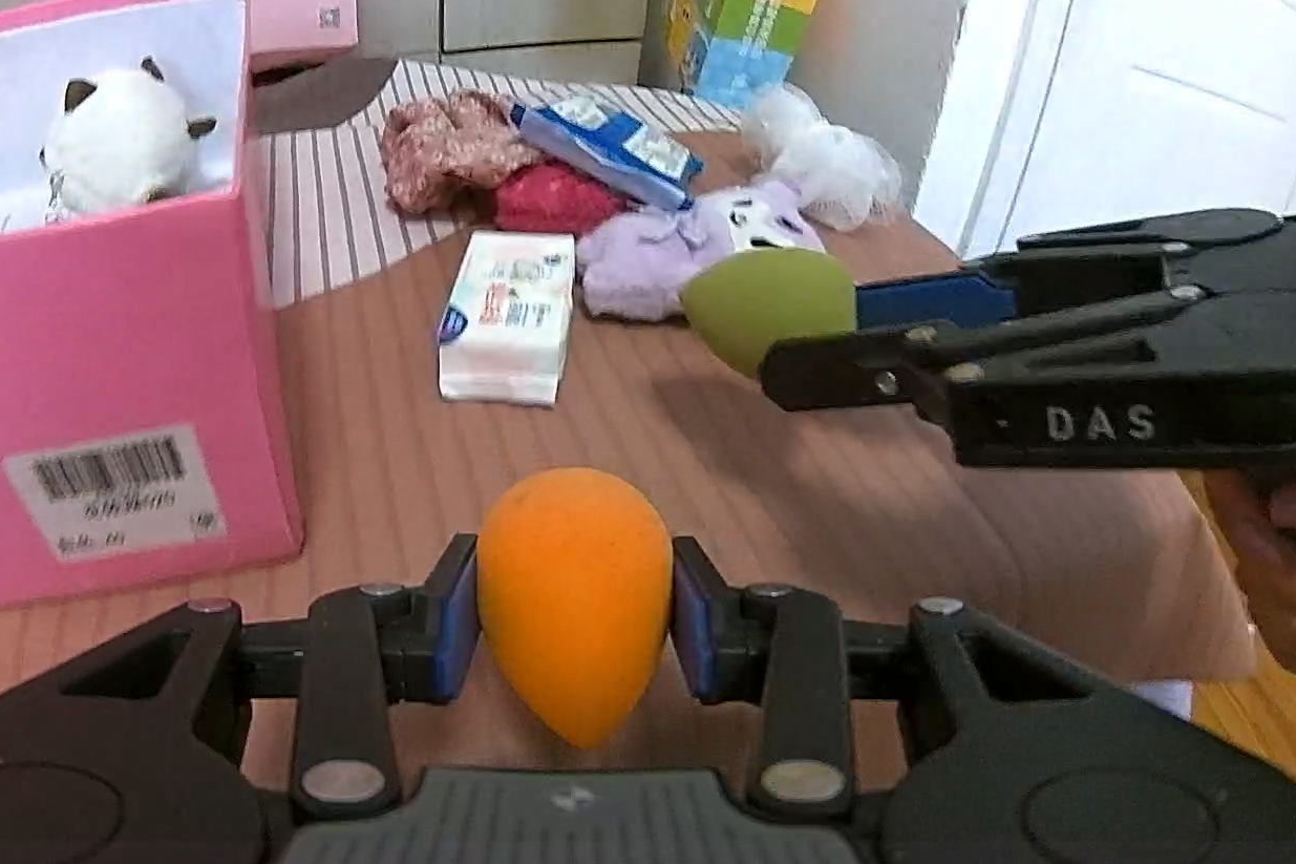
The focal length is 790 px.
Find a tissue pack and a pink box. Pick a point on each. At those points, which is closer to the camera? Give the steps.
Tissue pack: pixel (505, 313), depth ≈ 27.0 cm
Pink box: pixel (34, 356), depth ≈ 13.5 cm
Comparison: 13.5 < 27.0
Answer: pink box
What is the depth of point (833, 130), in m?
0.389
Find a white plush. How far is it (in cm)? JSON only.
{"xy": [126, 138], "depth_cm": 29.5}
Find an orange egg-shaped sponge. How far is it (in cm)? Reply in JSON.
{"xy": [573, 594], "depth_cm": 12.3}
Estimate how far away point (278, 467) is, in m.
0.184
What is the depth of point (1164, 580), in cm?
22.1
